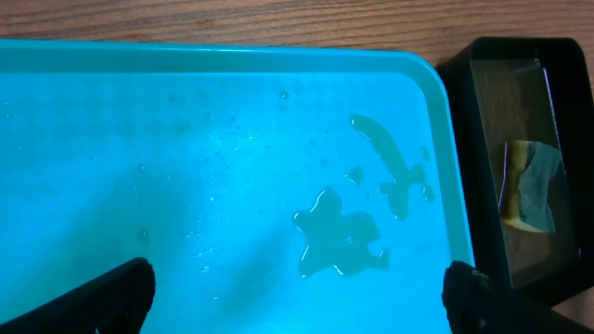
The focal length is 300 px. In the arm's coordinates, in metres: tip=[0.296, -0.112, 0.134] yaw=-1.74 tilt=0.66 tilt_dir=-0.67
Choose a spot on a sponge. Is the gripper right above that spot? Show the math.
Sponge: at (532, 186)
Going straight down, the gripper lands at: (229, 232)
Error right in the picture ≈ 0.319 m
Error up in the picture ≈ 0.043 m
Picture right, in the arm's axes = (cos(yaw), sin(yaw)) = (cos(-1.74), sin(-1.74)) = (-0.168, -0.986)
Picture up, in the arm's axes = (-sin(yaw), cos(yaw)) = (0.986, -0.168)
Move = error right × picture right + error up × picture up = 0.319 × (-0.168, -0.986) + 0.043 × (0.986, -0.168) = (-0.011, -0.322) m
Goal = tip + move = (0.296, -0.112) + (-0.011, -0.322) = (0.285, -0.434) m
Length of the move = √((-0.011)² + (-0.322)²) = 0.322 m
Lined up (within 0.02 m)? 0.322 ≥ 0.02, so no
